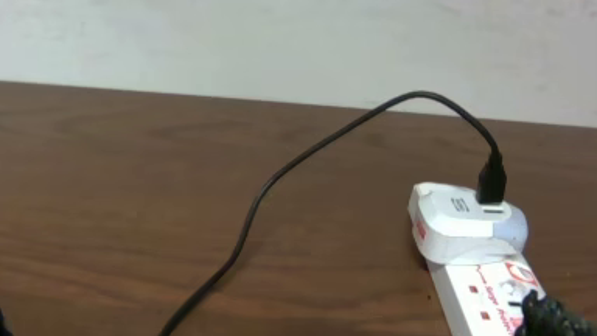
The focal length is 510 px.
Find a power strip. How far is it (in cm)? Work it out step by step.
Location: (470, 237)
Edge pixels: (446, 319), (538, 284)
Size in the image = sqrt((538 - 446)^2 + (319 - 284)^2) = 98 px
Actual size ≈ 6.2 cm
Distance = focal length * actual size / size in the image = 510 * 6.2 / 98 = 32.3 cm
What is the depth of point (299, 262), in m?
0.368
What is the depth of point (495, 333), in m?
0.286
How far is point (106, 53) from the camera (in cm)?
59.6
